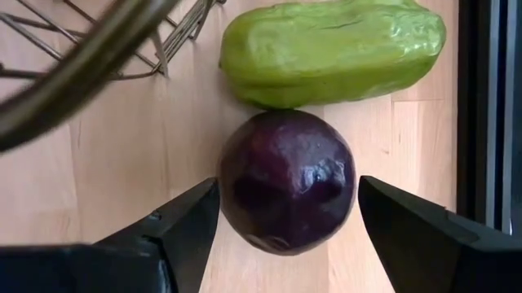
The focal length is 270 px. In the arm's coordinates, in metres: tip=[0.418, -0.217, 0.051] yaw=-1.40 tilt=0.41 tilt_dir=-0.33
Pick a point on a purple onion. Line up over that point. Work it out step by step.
Purple onion: pixel (287, 181)
Spot straight below the gripper: (287, 191)
Gap right in the image ≈ -0.001 m
Gap up in the image ≈ 0.005 m
Image right, in the arm's axes = (cos(yaw), sin(yaw)) = (cos(-1.40), sin(-1.40)) = (0.170, -0.985)
Image up, in the arm's axes = (-sin(yaw), cos(yaw)) = (0.985, 0.170)
Move = gap right * image right + gap up * image up = -0.001 * (0.170, -0.985) + 0.005 * (0.985, 0.170) = (0.005, 0.002) m
Target = tip + move = (0.418, -0.217) + (0.005, 0.002) = (0.423, -0.215) m
Distance to move = sqrt(0.005^2 + 0.002^2) = 0.005 m
Lined up before moving (within 0.02 m)? 0.005 < 0.02, so yes
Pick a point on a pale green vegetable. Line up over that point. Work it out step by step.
Pale green vegetable: pixel (333, 50)
Spot straight below the gripper: (287, 191)
Gap right in the image ≈ 0.022 m
Gap up in the image ≈ 0.060 m
Image right, in the arm's axes = (cos(yaw), sin(yaw)) = (cos(-1.40), sin(-1.40)) = (0.170, -0.985)
Image up, in the arm's axes = (-sin(yaw), cos(yaw)) = (0.985, 0.170)
Move = gap right * image right + gap up * image up = 0.022 * (0.170, -0.985) + 0.060 * (0.985, 0.170) = (0.063, -0.011) m
Target = tip + move = (0.418, -0.217) + (0.063, -0.011) = (0.481, -0.228) m
Distance to move = sqrt(0.063^2 + (-0.011)^2) = 0.064 m
Lined up before moving (within 0.02 m)? 0.064 >= 0.02, so no
